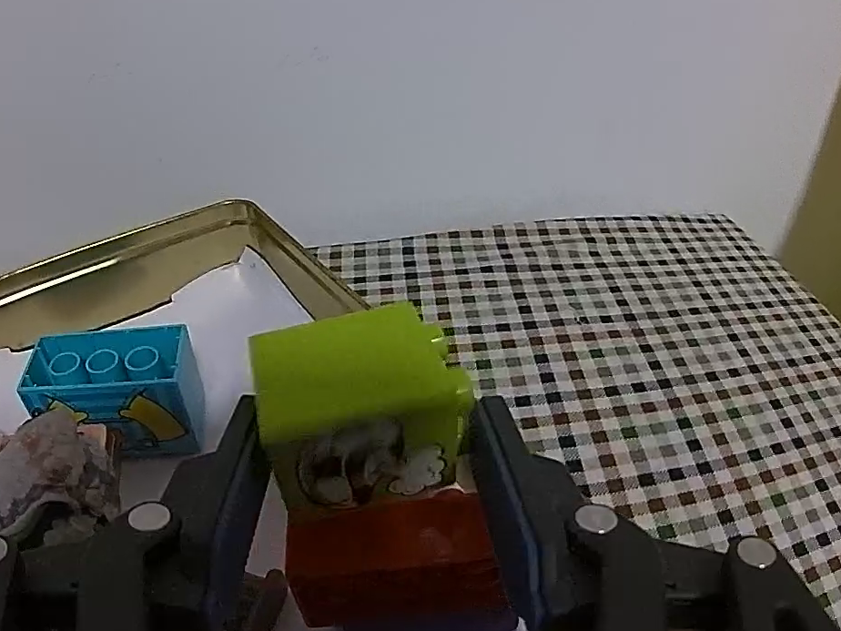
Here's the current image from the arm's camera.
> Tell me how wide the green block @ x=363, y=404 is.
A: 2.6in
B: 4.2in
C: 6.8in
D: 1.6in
D
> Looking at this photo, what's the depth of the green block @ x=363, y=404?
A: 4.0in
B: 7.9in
A
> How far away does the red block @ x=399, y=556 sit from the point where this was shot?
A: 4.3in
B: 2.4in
A
